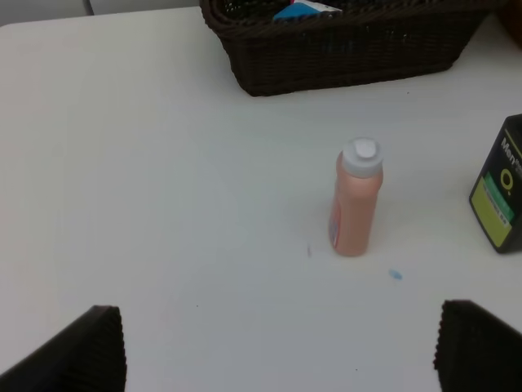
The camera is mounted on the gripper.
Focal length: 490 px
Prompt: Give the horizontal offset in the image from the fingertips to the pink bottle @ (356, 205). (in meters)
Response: right 0.065m

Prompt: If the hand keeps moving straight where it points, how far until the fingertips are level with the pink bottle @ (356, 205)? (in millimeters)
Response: 228mm

